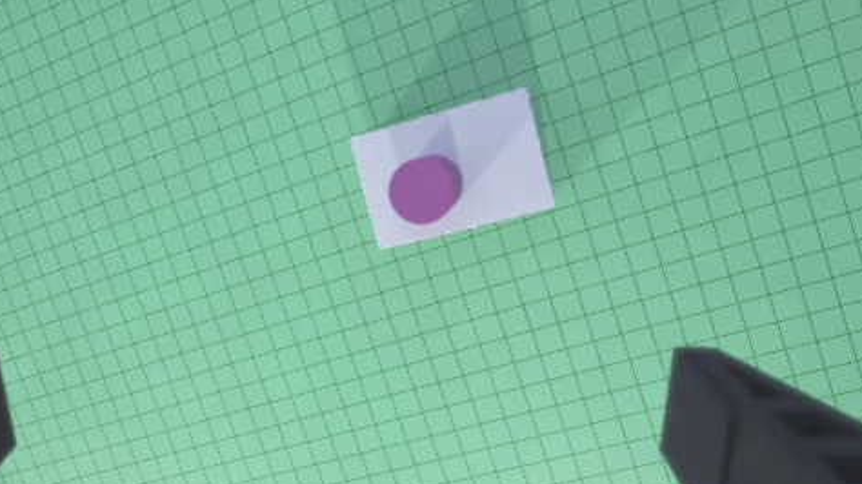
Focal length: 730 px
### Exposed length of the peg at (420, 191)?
3.4 cm

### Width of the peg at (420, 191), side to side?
2.4 cm

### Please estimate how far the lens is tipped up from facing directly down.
12°

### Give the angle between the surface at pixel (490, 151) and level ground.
0°

